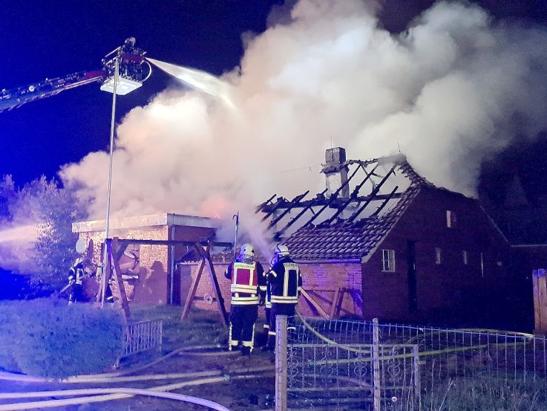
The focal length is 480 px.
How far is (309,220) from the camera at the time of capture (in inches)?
654

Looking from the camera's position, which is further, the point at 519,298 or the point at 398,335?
the point at 519,298

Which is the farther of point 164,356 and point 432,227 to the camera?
point 432,227

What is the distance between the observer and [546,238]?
33122mm

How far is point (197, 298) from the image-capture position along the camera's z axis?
1666 centimetres

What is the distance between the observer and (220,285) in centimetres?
1609

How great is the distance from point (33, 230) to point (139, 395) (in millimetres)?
14881

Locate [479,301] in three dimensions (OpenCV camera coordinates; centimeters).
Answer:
(766, 357, 1850)

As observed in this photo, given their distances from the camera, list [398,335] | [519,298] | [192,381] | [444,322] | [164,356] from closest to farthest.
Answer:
[192,381] < [164,356] < [398,335] < [444,322] < [519,298]

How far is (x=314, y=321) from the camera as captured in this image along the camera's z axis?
42.3 ft

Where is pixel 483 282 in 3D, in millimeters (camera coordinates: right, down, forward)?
(8004, 2956, 19012)

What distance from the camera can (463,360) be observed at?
8.30m

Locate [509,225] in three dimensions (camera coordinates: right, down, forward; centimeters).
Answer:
(1626, 139, 3450)

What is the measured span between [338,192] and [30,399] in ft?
45.9

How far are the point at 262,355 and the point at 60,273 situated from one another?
461 inches

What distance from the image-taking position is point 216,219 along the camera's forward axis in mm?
18669

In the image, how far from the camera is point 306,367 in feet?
26.3

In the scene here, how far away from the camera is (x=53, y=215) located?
58.7 ft

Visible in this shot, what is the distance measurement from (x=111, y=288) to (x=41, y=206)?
13.9 feet

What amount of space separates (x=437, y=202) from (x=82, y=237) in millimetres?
14341

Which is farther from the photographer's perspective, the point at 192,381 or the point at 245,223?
the point at 245,223

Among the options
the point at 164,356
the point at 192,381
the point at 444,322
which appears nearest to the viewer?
the point at 192,381

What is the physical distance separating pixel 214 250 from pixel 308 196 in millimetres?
4974
